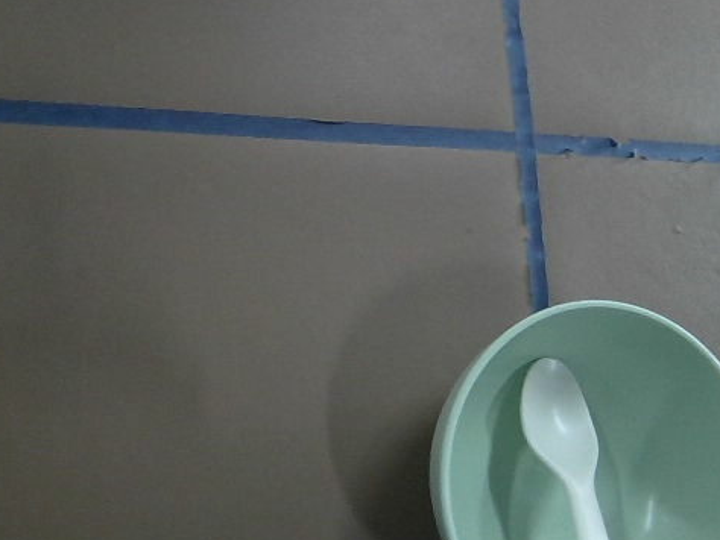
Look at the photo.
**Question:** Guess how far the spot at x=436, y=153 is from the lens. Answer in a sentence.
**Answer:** The distance from the camera to the spot at x=436, y=153 is 32.7 centimeters.

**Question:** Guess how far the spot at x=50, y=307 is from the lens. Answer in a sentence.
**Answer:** The distance from the camera to the spot at x=50, y=307 is 27.0 centimeters.

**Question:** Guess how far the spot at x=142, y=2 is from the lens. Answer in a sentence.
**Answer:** The distance from the camera to the spot at x=142, y=2 is 30.3 centimeters.

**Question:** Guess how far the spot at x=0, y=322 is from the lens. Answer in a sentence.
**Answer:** The distance from the camera to the spot at x=0, y=322 is 26.4 centimeters.

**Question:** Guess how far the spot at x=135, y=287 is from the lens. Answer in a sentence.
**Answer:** The distance from the camera to the spot at x=135, y=287 is 27.9 centimeters.

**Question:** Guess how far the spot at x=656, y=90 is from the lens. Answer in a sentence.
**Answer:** The distance from the camera to the spot at x=656, y=90 is 36.7 centimeters.

